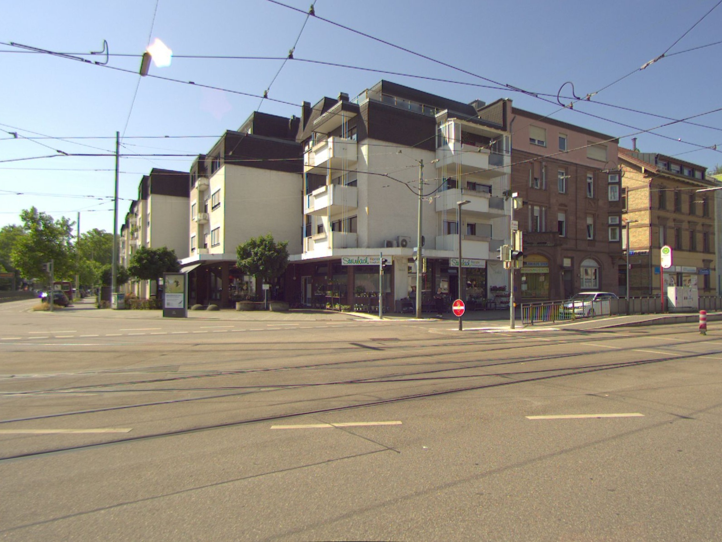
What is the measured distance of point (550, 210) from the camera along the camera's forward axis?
117 feet

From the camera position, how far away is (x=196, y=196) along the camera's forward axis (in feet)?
124

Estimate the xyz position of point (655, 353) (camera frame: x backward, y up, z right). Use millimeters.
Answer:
(-10396, -1853, 6865)

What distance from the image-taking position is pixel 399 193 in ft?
91.3

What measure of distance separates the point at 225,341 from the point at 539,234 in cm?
2730

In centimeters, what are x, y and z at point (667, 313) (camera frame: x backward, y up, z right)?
(-2096, -191, 1437)

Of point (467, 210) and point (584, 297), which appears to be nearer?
point (584, 297)

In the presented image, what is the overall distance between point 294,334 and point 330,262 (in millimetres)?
16144

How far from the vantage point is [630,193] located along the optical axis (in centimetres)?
4458

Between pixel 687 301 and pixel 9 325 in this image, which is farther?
pixel 687 301

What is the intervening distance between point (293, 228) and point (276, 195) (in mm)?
2721

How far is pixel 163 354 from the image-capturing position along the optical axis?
32.8 ft

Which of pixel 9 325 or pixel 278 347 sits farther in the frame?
pixel 9 325

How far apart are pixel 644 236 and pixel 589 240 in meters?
9.68

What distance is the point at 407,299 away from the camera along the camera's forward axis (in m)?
27.2

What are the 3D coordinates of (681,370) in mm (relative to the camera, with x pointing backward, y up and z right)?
(-8018, -1710, 5764)

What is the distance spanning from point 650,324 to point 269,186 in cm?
2585

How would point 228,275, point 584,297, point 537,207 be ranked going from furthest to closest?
point 228,275
point 537,207
point 584,297

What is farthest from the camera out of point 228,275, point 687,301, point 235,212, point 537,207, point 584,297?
point 228,275

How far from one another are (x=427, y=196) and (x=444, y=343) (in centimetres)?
1831

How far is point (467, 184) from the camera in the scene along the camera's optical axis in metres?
31.4

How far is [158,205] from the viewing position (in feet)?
140

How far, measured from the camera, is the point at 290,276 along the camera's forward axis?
3461cm
